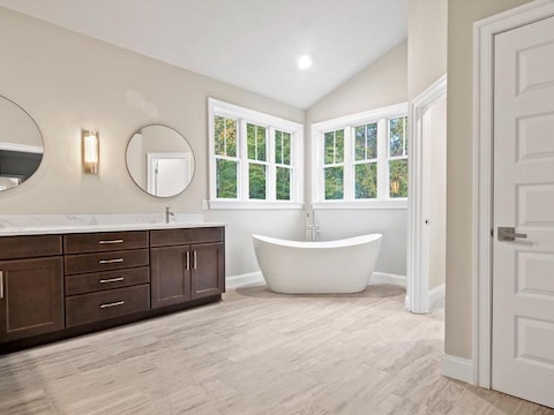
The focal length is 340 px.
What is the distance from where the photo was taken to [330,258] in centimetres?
423

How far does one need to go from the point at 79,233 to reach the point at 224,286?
1678mm

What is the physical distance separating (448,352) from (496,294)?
1.68ft

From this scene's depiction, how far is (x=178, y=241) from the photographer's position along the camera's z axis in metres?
3.64

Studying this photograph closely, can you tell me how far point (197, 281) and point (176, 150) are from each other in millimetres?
1625

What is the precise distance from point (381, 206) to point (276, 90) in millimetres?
2350

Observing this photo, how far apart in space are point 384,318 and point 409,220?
1046 millimetres

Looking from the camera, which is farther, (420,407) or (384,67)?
(384,67)

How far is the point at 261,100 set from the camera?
525cm

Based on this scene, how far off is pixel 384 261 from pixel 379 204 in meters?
0.83

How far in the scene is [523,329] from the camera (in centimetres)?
194

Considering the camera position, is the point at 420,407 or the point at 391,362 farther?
the point at 391,362

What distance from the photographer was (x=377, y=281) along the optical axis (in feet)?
16.5

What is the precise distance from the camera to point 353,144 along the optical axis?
5484mm

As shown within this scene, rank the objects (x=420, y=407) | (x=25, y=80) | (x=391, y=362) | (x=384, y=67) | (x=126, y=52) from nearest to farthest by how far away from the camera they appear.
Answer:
(x=420, y=407), (x=391, y=362), (x=25, y=80), (x=126, y=52), (x=384, y=67)

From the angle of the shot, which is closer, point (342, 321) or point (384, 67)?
point (342, 321)

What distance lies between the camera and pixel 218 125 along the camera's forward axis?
4832 mm

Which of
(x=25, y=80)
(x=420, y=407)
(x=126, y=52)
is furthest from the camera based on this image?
(x=126, y=52)

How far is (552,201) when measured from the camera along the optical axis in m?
1.84

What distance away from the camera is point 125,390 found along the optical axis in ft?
6.82

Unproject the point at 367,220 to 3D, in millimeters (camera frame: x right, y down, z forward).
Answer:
(1380, 203, 5216)

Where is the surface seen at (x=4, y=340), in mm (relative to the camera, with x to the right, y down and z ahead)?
(-2013, 985, 2569)

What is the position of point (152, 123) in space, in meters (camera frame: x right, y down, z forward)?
(-1.45, -0.98, 4.04)
